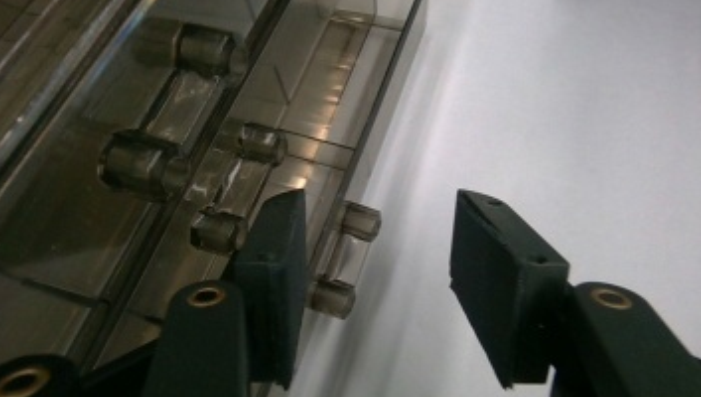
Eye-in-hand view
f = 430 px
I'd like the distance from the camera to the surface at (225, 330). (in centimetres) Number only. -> 6.0
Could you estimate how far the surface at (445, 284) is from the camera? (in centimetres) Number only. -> 14.7
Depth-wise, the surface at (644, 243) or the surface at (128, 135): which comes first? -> surface at (128, 135)
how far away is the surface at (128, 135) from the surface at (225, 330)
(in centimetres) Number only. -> 3.6
